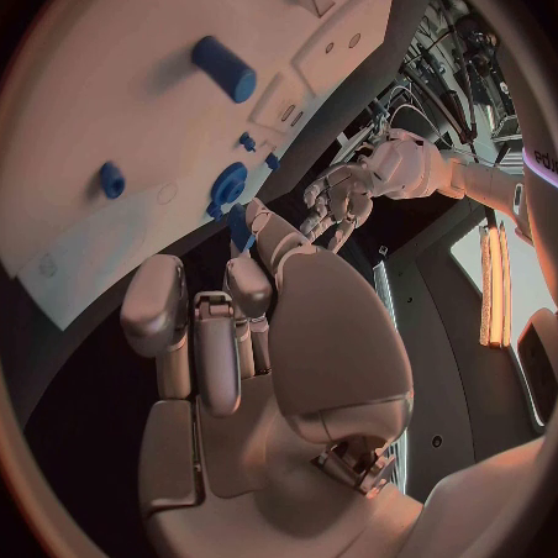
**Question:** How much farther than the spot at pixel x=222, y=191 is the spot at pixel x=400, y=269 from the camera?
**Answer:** approximately 1.91 metres

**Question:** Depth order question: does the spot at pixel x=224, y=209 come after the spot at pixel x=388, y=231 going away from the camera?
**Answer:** no

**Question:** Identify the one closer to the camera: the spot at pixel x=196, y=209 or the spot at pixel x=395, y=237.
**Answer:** the spot at pixel x=196, y=209

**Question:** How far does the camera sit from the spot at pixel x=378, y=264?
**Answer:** approximately 2.68 metres

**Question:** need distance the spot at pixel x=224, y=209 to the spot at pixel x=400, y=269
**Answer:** approximately 2.66 metres

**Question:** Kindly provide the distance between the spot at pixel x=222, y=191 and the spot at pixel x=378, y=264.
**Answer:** approximately 3.10 metres

